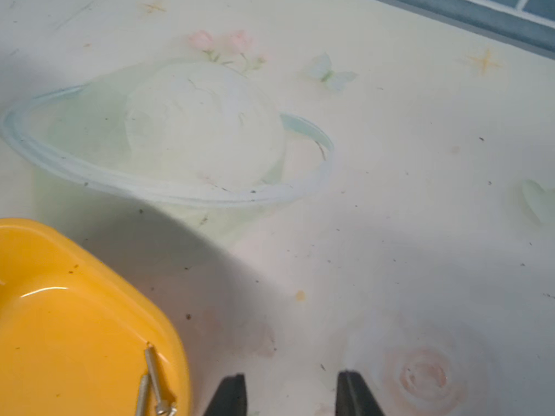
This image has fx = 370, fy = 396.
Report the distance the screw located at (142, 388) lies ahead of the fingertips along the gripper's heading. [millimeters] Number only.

78

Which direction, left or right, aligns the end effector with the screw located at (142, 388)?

left

